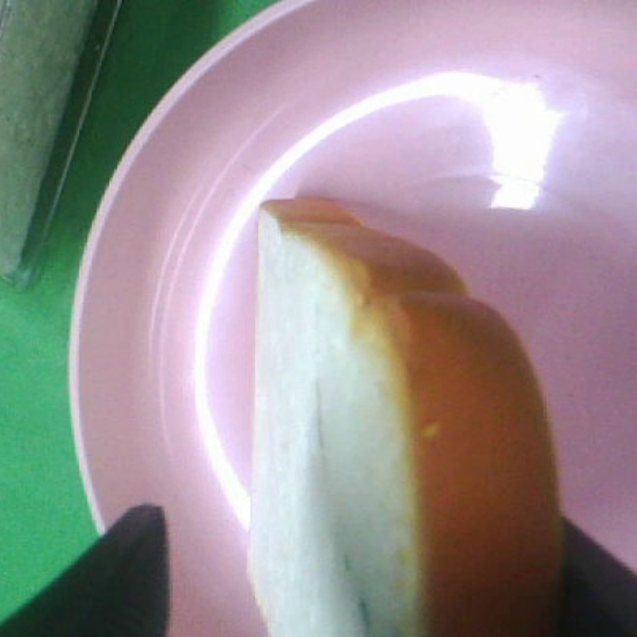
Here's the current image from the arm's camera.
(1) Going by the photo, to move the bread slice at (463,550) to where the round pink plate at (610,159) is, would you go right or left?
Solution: right
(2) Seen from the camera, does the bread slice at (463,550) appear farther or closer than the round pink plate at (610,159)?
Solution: closer
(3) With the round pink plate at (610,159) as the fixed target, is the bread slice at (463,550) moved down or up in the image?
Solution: up
